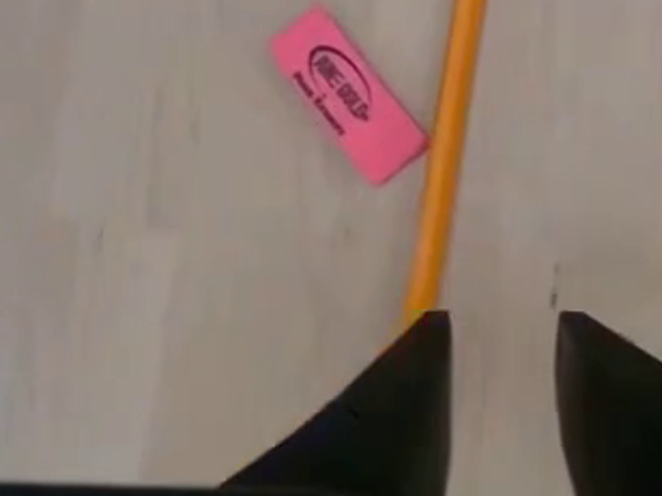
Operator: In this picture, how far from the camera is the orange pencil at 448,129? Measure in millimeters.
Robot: Around 177 mm.
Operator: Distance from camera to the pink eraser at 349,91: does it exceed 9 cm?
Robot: yep
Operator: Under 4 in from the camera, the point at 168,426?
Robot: nope
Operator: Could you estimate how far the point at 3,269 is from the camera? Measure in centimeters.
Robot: 22.0 cm from the camera.
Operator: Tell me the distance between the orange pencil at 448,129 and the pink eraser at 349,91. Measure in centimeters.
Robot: My estimate is 2.8 cm.
